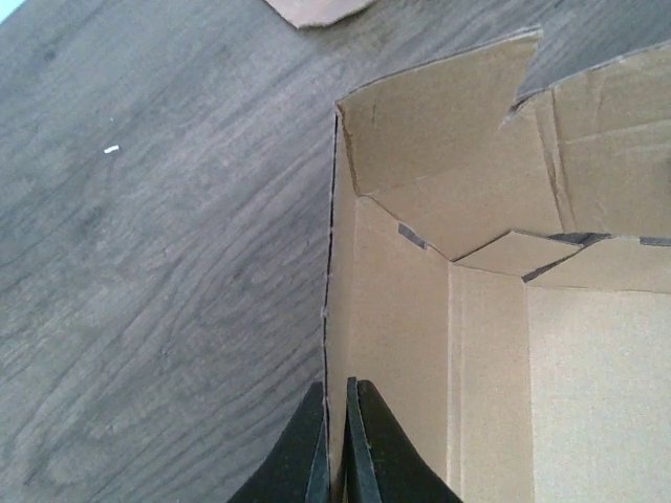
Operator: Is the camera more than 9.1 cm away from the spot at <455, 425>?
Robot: yes
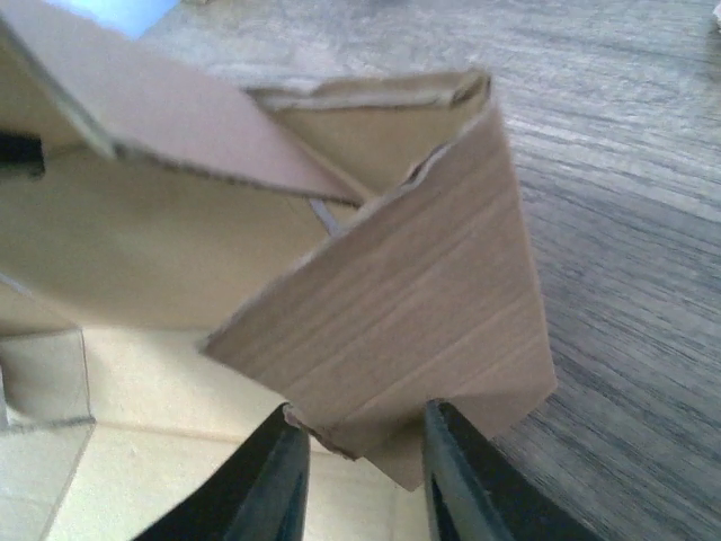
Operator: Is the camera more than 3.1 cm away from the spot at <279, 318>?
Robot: yes
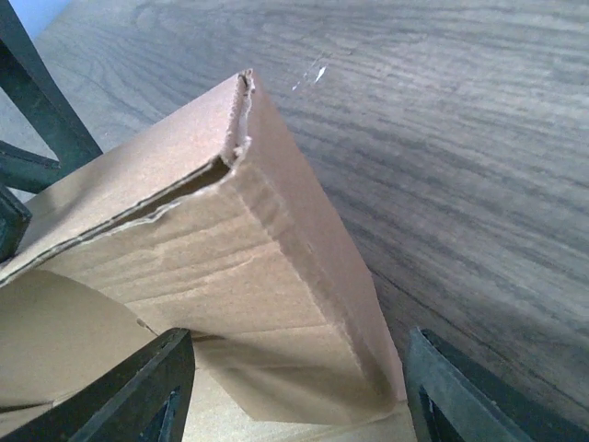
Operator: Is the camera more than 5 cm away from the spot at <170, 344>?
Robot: yes
